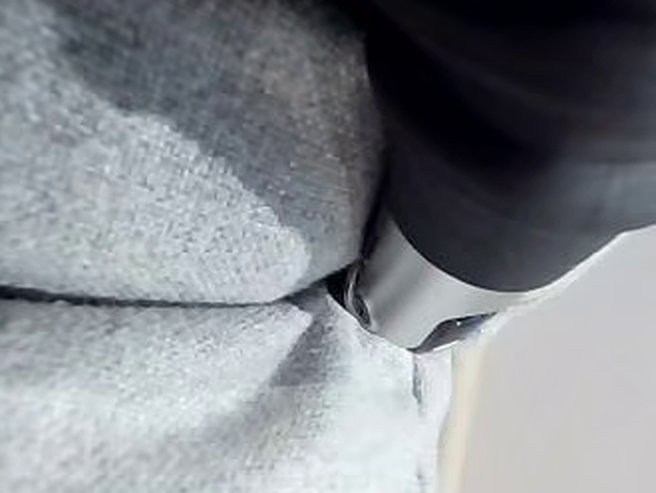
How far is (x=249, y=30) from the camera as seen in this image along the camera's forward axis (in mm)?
64

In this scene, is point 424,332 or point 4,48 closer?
point 4,48

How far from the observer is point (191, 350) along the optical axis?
68 millimetres

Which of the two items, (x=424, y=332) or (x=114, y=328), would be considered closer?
(x=114, y=328)

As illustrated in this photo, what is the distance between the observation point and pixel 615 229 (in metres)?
0.068

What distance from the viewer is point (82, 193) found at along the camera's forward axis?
64 mm

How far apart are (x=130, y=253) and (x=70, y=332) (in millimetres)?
11

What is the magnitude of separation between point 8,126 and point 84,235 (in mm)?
13

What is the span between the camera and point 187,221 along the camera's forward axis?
0.065 m

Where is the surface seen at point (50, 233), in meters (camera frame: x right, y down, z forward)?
(-0.029, -0.002, 0.065)

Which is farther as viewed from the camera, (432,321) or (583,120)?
(432,321)

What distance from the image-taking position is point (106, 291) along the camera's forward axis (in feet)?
0.223

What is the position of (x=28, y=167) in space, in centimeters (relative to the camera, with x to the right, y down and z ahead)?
(-3.0, -0.8, 6.2)

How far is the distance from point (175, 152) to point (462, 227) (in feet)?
0.107

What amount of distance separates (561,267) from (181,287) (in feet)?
0.145

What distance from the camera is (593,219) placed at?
0.067 meters

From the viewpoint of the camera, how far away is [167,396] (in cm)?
6.8

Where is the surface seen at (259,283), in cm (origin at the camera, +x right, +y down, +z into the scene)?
(-0.8, 0.4, 6.9)

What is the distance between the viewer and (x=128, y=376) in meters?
0.068

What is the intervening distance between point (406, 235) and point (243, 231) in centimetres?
1.9
